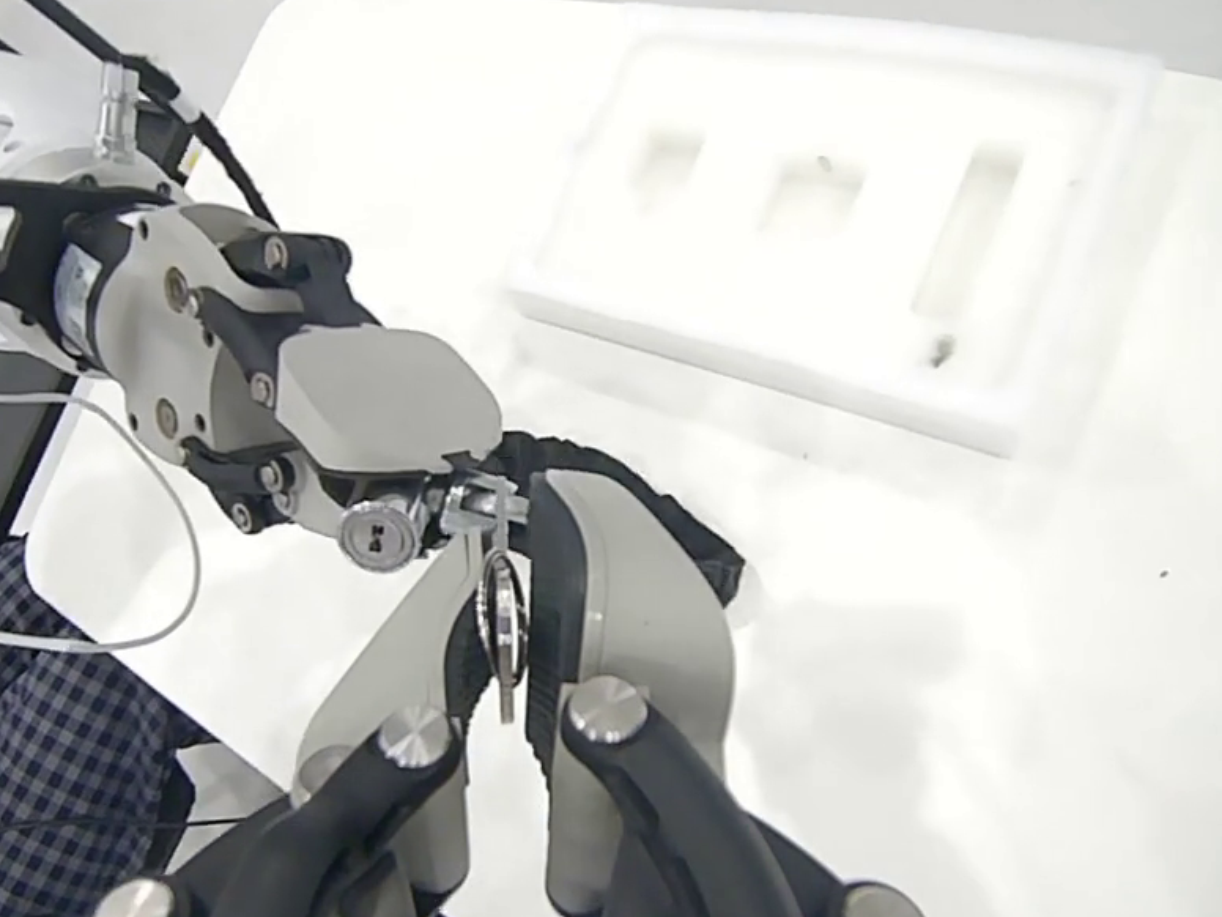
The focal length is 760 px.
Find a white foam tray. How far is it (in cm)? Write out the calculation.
Pixel: (830, 210)
Edges: (595, 115), (1085, 259)
Size in the image = √((1085 − 595)² + (259 − 115)²) = 511 px
Actual size ≈ 29.3 cm
Depth = focal length × actual size / size in the image = 760 × 29.3 / 511 = 43.6 cm
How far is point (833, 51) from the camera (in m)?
0.42
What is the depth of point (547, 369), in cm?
49.5
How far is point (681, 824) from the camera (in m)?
0.07
